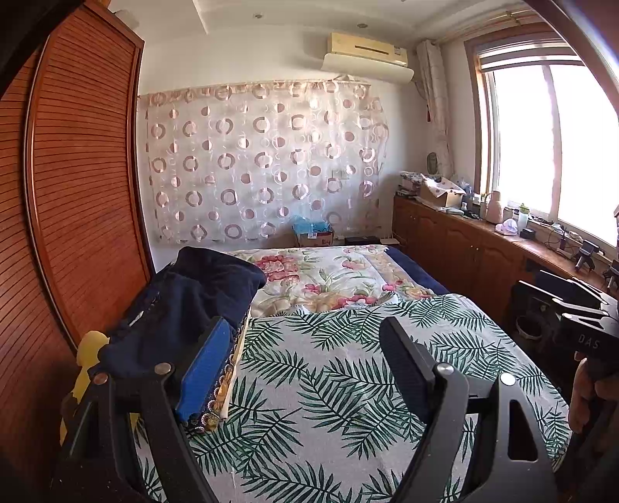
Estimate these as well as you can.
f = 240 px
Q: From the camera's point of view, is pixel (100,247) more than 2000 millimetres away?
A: no
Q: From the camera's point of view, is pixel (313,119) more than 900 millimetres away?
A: yes
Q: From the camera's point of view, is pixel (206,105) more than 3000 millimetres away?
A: no
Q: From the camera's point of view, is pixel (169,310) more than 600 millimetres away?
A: no
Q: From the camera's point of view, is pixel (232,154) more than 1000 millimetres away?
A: yes
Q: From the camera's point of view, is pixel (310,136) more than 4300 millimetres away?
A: no
